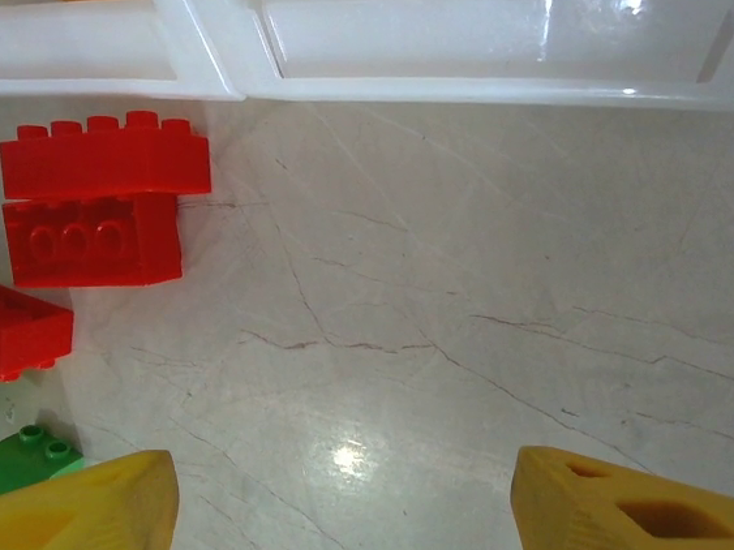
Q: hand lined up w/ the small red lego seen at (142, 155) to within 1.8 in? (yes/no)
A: No
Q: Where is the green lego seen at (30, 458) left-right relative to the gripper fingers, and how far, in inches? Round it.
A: 5 in left to line up with the green lego seen at (30, 458).
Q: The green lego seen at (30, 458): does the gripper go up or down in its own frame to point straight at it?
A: In gripper coordinates, pointing straight at the green lego seen at (30, 458) requires the gripper to move down.
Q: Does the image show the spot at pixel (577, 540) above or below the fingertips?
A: The spot at pixel (577, 540) appears below the fingertips in the image.
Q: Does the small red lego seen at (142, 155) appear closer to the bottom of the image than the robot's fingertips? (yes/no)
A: No.
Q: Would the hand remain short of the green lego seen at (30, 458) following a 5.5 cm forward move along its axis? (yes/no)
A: Yes
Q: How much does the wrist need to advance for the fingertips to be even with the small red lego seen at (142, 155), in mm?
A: Something like 85 mm.
